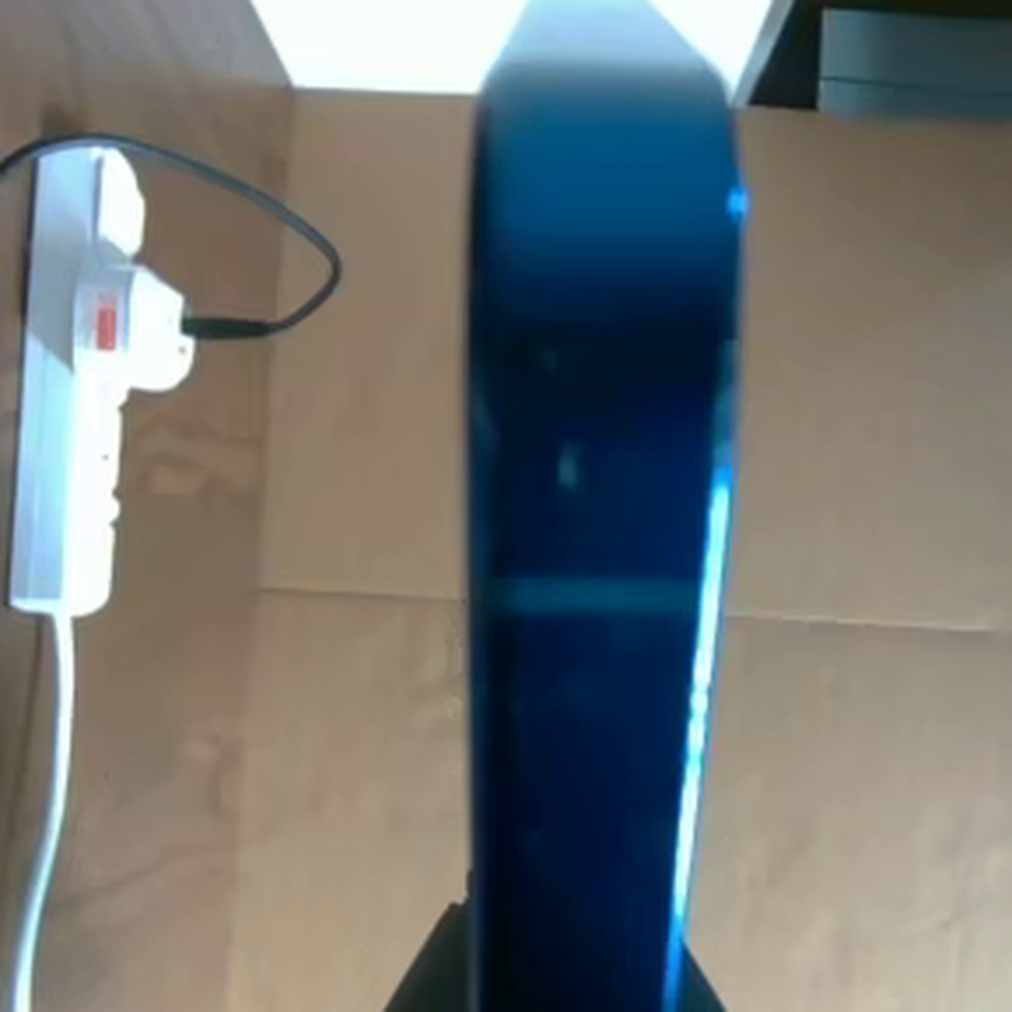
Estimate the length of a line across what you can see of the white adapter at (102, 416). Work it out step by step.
Real size ≈ 20.3 cm
Endpoints: (92, 609), (118, 151)
Apparent size = √((118 - 92)² + (609 - 151)²) = 459 px
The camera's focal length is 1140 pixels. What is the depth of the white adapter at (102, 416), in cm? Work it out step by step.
Distance from the camera = focal length × real size / apparent size = 1140 × 20.3 / 459 = 50.4 cm
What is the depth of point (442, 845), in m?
0.935
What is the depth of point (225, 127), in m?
0.751
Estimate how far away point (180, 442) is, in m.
0.708
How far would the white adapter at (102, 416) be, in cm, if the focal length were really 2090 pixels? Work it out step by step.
Distance from the camera = focal length × real size / apparent size = 2090 × 20.3 / 459 = 92.4 cm
